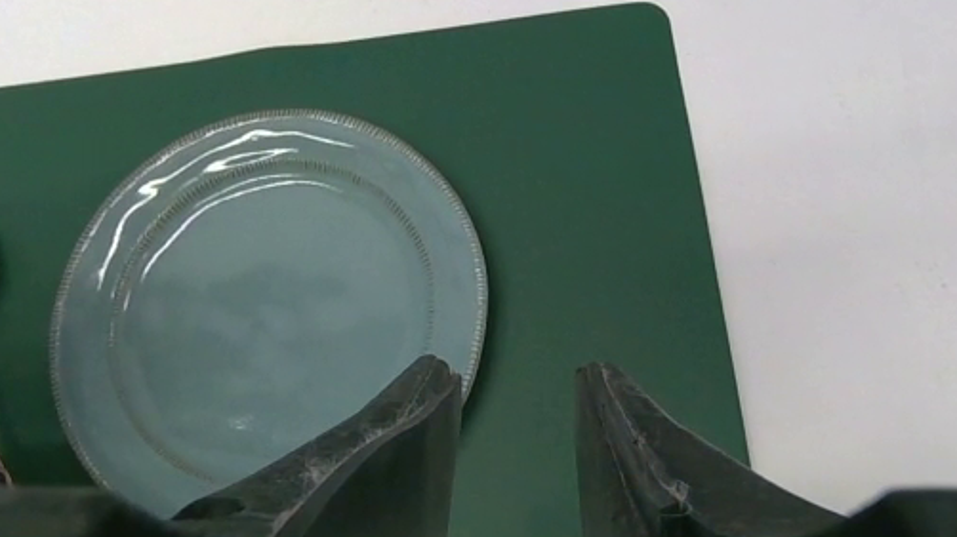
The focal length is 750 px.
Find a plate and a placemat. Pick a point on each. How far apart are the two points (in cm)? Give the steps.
Plate: pixel (288, 254), depth ~ 38.8 cm
Placemat: pixel (551, 119), depth ~ 40.7 cm
Offset across the image ~ 15.6 cm
Depth offset = 40.7 - 38.8 = 1.9 cm
Total distance = sqrt(offset across the image**2 + depth offset**2) = sqrt(15.6**2 + 1.9**2) = 15.7 cm
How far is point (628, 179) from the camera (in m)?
0.39
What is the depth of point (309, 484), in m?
0.08
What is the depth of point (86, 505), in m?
0.03
